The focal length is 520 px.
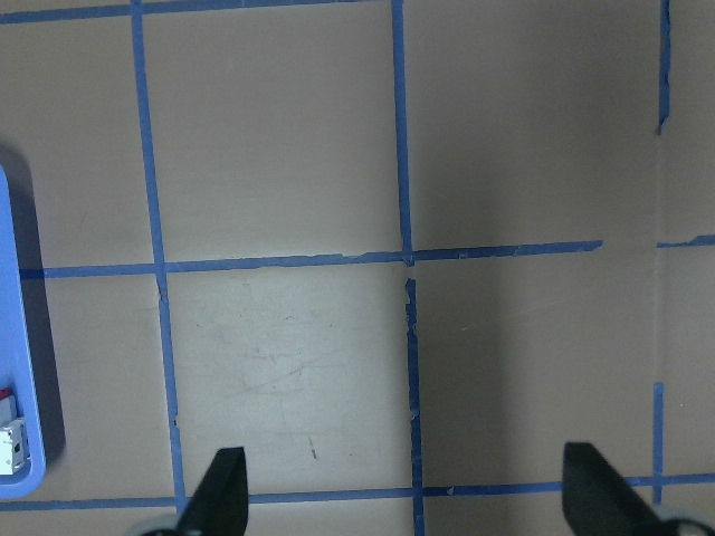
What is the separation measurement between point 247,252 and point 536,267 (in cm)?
27.9

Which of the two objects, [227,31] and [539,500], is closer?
[227,31]

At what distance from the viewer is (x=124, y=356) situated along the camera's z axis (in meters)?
0.513

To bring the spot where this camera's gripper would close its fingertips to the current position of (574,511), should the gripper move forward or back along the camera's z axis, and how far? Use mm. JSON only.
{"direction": "back", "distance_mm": 22}

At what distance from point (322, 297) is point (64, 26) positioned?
349 millimetres

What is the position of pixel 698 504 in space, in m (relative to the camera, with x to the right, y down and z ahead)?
(0.343, 0.238, 0.523)

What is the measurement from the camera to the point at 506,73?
0.479m

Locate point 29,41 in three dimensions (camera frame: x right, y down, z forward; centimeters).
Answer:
(-30.9, -21.3, 48.1)

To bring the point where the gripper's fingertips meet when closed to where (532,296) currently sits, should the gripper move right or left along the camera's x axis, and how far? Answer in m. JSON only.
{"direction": "right", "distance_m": 0.154}

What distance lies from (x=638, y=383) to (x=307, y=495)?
1.142ft

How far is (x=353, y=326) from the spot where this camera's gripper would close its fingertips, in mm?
347

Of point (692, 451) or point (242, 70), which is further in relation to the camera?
point (692, 451)

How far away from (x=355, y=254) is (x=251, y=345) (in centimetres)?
13.7

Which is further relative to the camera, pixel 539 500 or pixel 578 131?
pixel 539 500

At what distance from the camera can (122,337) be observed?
511mm

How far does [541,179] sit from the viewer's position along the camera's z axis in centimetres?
48.9

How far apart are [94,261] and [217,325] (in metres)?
0.134

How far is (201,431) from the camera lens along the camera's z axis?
0.520 m

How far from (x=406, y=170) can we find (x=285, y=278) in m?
0.155

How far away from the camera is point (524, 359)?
0.508 metres

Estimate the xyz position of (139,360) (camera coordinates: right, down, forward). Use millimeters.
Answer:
(-219, 89, 513)

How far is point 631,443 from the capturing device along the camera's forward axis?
20.34 inches

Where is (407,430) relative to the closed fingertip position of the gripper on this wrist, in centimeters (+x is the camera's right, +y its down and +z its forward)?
(3.4, 10.3, 35.8)

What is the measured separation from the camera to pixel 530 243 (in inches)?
19.54

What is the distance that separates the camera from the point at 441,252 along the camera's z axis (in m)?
0.498
